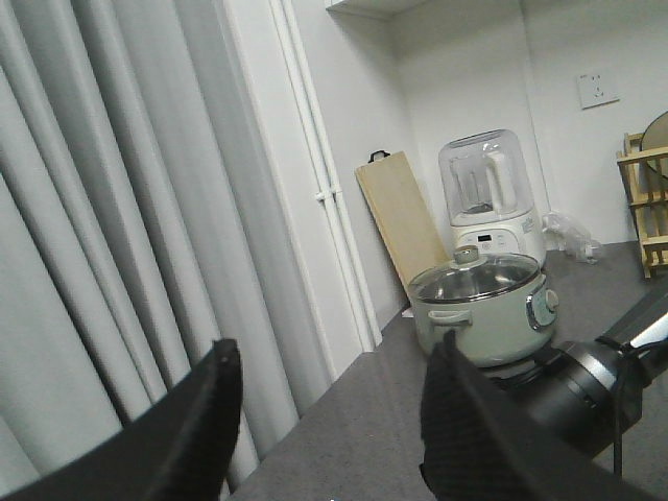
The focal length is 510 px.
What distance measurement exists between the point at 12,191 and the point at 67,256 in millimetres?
91

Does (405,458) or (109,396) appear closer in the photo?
(109,396)

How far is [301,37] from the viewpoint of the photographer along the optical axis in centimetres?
102.2

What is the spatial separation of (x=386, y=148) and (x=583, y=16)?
1.824 feet

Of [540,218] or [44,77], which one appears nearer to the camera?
[44,77]

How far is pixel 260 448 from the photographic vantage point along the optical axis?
83.4 centimetres

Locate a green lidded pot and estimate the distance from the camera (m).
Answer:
(480,303), 0.853 m

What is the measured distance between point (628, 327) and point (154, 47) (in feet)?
2.31

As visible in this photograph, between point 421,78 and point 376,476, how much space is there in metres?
1.09

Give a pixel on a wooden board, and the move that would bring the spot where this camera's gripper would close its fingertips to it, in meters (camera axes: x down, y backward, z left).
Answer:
(403, 225), offset (-0.042, -1.143, -0.169)

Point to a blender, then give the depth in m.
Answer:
(486, 198), 1.270 m

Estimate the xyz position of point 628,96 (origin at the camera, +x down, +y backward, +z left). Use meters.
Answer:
(-0.317, -1.236, -0.700)

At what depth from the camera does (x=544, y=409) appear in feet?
1.17

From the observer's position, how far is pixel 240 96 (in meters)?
0.88

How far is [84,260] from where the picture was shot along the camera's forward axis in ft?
2.02

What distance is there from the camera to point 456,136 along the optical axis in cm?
145.2

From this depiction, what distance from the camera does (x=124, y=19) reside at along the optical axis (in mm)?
736

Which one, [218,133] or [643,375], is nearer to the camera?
[643,375]

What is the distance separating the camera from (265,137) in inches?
36.24

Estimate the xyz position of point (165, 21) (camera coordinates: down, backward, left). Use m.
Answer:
(-0.307, -0.765, 0.249)
